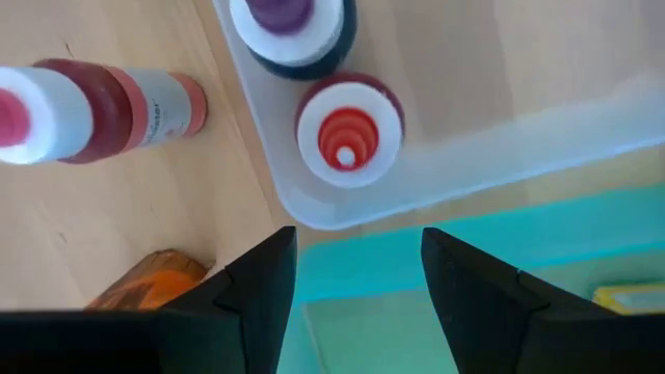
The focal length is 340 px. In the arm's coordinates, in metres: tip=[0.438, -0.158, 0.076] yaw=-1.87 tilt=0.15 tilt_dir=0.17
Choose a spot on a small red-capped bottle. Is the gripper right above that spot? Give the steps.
Small red-capped bottle: pixel (86, 110)
Spot straight below the gripper: (362, 224)
Offset right in the image ≈ -0.086 m
Offset up in the image ≈ 0.041 m
Image right, in the arm's axes = (cos(yaw), sin(yaw)) = (cos(-1.87), sin(-1.87)) = (-0.295, -0.956)
Image up, in the arm's axes = (-sin(yaw), cos(yaw)) = (0.956, -0.295)
Move = offset right × image right + offset up × image up = -0.086 × (-0.295, -0.956) + 0.041 × (0.956, -0.295) = (0.065, 0.070) m
New position = tip + move = (0.438, -0.158) + (0.065, 0.070) = (0.503, -0.088) m
Length of the move = √(0.065² + 0.070²) = 0.096 m
Lined up (within 0.02 m)? 0.096 ≥ 0.02, so no
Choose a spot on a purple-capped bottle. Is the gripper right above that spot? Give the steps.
Purple-capped bottle: pixel (296, 32)
Spot straight below the gripper: (362, 224)
Offset right in the image ≈ -0.018 m
Offset up in the image ≈ 0.059 m
Image right, in the arm's axes = (cos(yaw), sin(yaw)) = (cos(-1.87), sin(-1.87)) = (-0.295, -0.956)
Image up, in the arm's axes = (-sin(yaw), cos(yaw)) = (0.956, -0.295)
Move = offset right × image right + offset up × image up = -0.018 × (-0.295, -0.956) + 0.059 × (0.956, -0.295) = (0.062, 0.000) m
New position = tip + move = (0.438, -0.158) + (0.062, 0.000) = (0.500, -0.158) m
Length of the move = √(0.062² + 0.000²) = 0.062 m
Lined up (within 0.02 m)? 0.062 ≥ 0.02, so no
